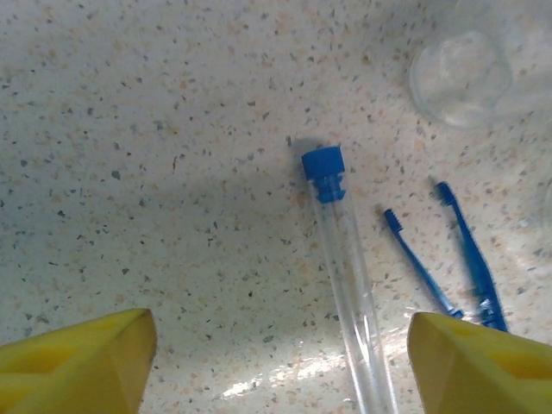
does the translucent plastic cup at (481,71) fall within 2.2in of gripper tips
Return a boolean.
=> false
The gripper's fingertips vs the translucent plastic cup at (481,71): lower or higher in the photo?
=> lower
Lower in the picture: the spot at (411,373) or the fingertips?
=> the spot at (411,373)
